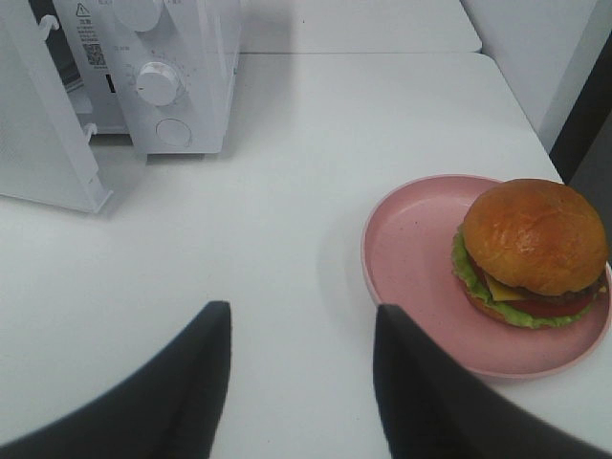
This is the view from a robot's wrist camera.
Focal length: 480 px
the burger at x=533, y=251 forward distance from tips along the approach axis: 19.7 cm.
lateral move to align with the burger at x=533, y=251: Right 16.1 cm.
